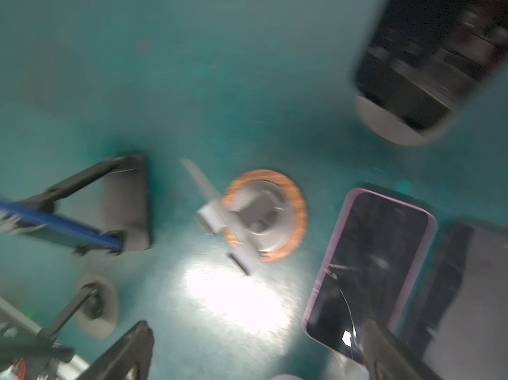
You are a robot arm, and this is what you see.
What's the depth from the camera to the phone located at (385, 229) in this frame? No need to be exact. Approximately 22 cm.
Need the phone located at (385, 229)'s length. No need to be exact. Approximately 15 cm.
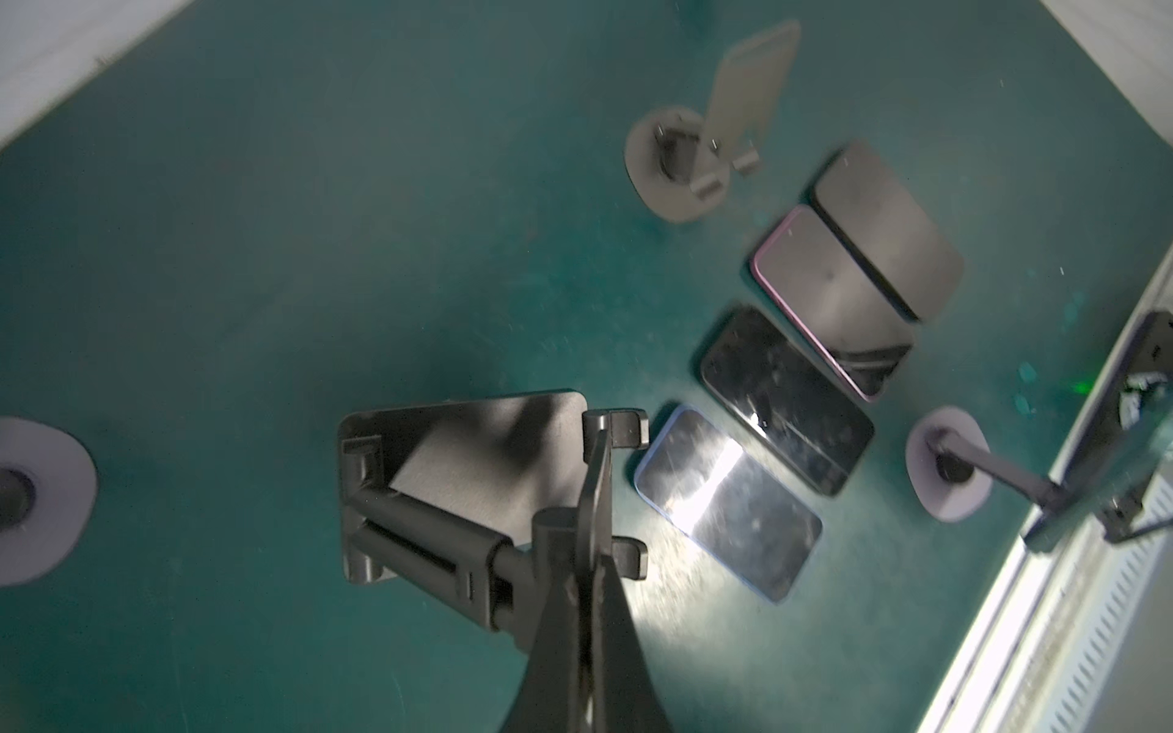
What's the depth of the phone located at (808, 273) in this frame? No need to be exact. Approximately 33 cm.
